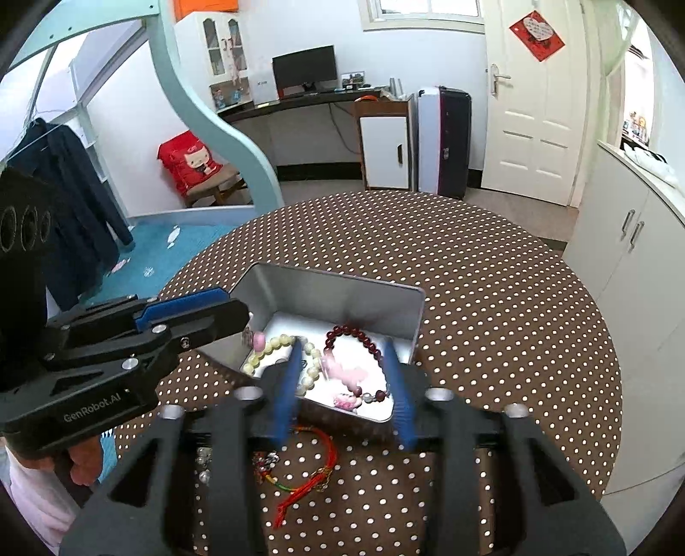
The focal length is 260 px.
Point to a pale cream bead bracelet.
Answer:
(278,344)

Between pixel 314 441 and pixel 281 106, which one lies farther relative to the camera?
pixel 281 106

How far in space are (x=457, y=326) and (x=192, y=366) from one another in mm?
260

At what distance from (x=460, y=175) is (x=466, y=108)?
459 millimetres

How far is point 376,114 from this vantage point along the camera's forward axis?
1.251 m

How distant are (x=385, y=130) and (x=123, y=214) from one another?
1.643 meters

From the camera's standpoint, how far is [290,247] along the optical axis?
0.344m

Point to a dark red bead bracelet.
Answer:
(343, 332)

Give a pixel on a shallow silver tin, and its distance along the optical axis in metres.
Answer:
(343, 291), 0.201 metres

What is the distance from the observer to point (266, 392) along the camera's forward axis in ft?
0.261

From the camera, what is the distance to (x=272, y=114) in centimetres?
197.0

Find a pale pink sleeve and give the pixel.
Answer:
(30, 505)

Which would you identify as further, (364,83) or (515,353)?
(364,83)

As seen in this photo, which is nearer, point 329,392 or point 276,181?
point 329,392

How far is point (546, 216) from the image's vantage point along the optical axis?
1508mm

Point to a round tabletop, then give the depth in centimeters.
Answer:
(492, 308), 22.9 centimeters

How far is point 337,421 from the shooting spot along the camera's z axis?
0.460 ft

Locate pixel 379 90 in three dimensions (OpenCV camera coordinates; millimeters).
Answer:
(212, -1069, 1212)

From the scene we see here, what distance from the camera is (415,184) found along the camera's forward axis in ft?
5.275

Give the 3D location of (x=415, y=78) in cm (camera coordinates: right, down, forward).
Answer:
(53.2, -144.5, 145.1)

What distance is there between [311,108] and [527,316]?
2243 mm

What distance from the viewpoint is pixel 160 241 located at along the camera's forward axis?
38.95 inches
